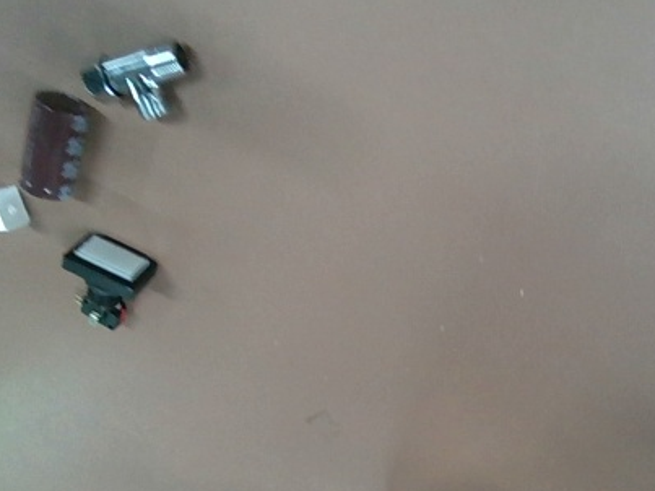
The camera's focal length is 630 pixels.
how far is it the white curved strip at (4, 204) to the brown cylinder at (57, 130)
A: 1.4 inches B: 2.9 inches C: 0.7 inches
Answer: B
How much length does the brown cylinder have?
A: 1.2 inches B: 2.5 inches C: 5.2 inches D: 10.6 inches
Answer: B
